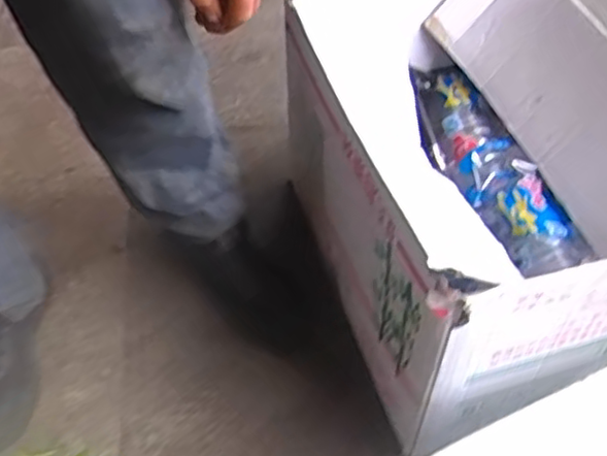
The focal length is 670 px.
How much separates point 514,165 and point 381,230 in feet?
0.82

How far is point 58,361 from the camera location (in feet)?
2.81

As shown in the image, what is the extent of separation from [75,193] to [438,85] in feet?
1.89

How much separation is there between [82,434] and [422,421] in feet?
1.33

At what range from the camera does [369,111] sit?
781 millimetres

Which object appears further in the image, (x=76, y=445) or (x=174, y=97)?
(x=76, y=445)

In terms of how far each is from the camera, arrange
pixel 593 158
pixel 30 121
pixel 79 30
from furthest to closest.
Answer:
pixel 30 121 → pixel 593 158 → pixel 79 30

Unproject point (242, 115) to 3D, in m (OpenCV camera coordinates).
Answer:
(-0.101, -0.189, 1.156)

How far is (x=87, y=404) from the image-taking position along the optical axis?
823 mm

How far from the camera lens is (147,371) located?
0.86m

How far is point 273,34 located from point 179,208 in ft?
1.91

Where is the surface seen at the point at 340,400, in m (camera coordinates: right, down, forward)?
(0.049, 0.227, 0.866)

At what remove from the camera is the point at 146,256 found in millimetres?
958

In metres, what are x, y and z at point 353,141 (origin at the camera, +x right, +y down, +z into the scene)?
(0.049, -0.081, 0.642)

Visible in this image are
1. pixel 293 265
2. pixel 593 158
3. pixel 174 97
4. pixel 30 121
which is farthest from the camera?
pixel 30 121

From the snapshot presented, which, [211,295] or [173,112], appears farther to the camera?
[211,295]

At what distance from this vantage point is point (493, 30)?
33.64 inches

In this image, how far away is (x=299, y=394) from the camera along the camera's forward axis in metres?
0.85

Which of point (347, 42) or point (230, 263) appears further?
point (230, 263)

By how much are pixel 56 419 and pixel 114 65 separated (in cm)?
46.8

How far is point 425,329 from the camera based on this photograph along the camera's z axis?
0.60 m

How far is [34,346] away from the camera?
86.6cm

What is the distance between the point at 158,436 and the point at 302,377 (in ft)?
0.64
